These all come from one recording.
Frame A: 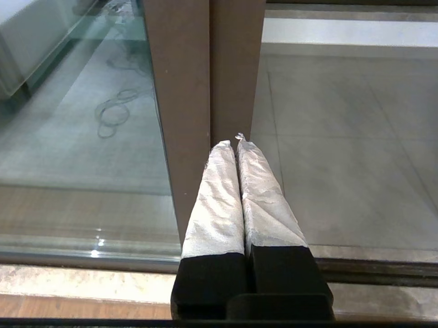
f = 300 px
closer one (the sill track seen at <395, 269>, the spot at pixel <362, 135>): the sill track seen at <395, 269>
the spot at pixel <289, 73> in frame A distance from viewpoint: 1882 millimetres
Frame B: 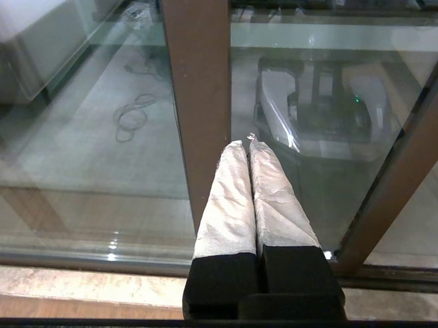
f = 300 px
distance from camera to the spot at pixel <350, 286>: 1009 millimetres
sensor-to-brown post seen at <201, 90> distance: 442 millimetres
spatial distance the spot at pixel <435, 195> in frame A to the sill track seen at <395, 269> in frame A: 443 millimetres
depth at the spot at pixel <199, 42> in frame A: 385 millimetres
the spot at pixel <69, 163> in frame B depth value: 668 millimetres
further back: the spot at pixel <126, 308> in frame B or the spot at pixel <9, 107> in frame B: the spot at pixel <126, 308> in frame B
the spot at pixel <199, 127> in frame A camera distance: 495 millimetres
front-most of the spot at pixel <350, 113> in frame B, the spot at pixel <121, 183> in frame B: the spot at pixel <350, 113> in frame B
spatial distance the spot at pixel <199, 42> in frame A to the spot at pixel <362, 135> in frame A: 1371 millimetres
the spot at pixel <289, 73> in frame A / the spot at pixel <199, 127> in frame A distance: 1550 millimetres
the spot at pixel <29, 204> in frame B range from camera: 793 millimetres
